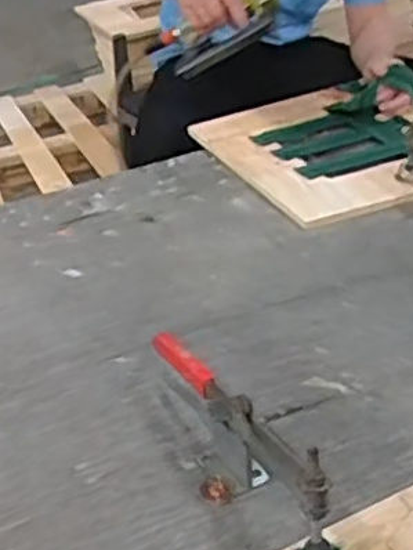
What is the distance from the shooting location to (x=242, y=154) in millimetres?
1357

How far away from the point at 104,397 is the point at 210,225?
38.7 centimetres

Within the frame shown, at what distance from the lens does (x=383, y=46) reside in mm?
1527

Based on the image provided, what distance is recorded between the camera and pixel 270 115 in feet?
4.949

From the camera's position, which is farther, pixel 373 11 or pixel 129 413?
pixel 373 11

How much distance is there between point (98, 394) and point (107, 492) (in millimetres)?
155

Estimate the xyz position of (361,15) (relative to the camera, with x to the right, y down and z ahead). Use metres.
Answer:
(0.317, -0.534, 1.711)

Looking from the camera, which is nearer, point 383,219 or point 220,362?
point 220,362

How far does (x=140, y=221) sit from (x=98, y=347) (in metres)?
0.315

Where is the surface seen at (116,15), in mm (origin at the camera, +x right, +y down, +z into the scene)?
(-253, -721, 2245)

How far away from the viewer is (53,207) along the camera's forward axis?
1.277m

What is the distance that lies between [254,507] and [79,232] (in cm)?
58.8

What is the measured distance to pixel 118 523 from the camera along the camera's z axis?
28.22 inches

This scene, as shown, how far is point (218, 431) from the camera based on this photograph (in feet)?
2.510

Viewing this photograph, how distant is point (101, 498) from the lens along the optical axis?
0.746 m

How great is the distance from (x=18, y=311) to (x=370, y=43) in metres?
0.926

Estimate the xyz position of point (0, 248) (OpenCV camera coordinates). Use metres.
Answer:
(-0.311, -0.041, 1.176)

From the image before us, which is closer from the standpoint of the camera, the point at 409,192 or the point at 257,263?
the point at 257,263

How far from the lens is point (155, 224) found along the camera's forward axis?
1.206m

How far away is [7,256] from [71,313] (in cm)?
19.9

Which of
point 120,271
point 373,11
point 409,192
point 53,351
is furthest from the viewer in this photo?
point 373,11

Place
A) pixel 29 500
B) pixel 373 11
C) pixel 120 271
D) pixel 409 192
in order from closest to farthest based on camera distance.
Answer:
pixel 29 500
pixel 120 271
pixel 409 192
pixel 373 11

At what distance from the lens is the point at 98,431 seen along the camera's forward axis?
0.835 metres
